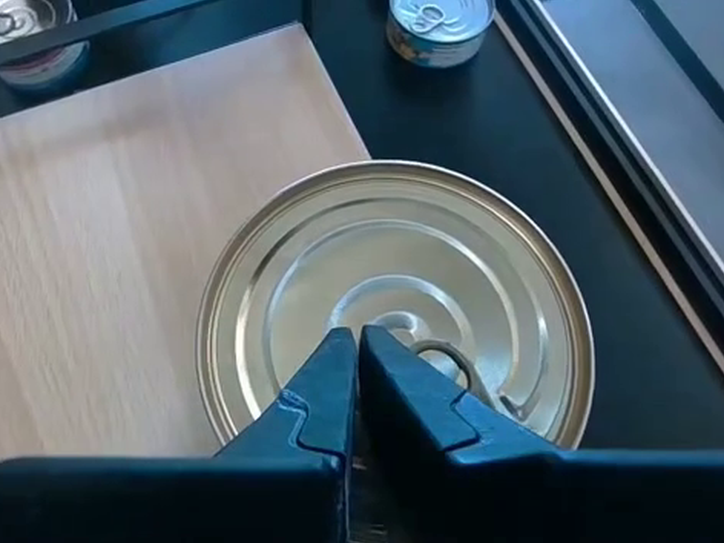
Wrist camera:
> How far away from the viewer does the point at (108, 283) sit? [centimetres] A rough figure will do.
20 centimetres
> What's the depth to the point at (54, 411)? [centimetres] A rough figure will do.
18 centimetres
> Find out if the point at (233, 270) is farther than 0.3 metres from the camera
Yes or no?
No
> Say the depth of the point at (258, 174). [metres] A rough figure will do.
0.22 metres
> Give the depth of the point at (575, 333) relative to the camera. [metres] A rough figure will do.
0.12 metres
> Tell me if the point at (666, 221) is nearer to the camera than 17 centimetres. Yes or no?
No
